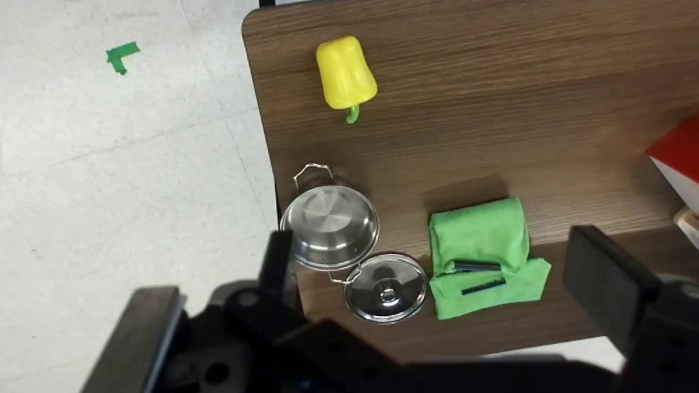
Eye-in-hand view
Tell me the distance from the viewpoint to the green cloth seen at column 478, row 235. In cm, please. About 54.2 cm.
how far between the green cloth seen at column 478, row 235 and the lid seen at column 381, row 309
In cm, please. About 14.9 cm.
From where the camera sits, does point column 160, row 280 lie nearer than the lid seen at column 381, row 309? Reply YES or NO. NO.
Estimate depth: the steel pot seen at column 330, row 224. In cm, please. About 54.2 cm.
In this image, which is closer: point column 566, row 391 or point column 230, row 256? Point column 566, row 391.
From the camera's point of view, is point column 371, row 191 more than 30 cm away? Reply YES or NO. YES.
